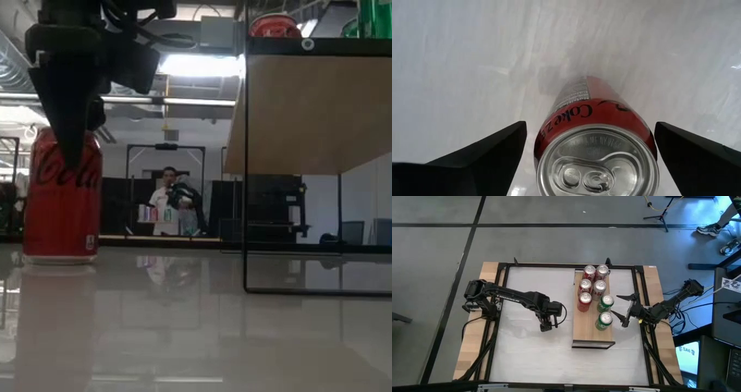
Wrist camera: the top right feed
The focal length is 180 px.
Q: How far away from the fingertips is the red cola can at x=596, y=147?
A: ~3 centimetres
